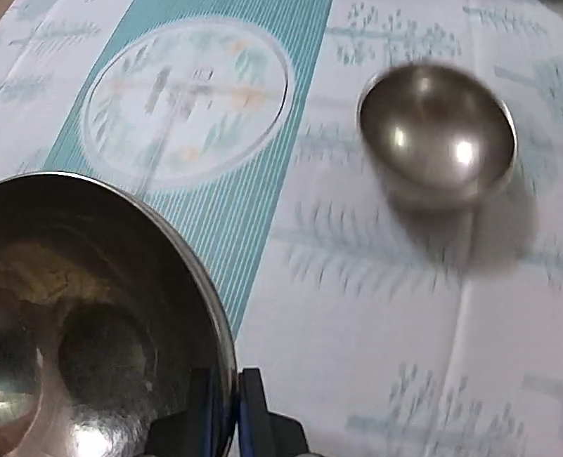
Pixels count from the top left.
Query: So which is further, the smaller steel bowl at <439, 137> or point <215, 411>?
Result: The smaller steel bowl at <439, 137>.
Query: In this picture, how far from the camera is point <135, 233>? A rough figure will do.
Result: 12 centimetres.
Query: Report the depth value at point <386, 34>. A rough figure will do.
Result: 36 centimetres.
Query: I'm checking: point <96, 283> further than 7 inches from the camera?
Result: No.
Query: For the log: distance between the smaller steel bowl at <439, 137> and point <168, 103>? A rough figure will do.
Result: 23 centimetres.
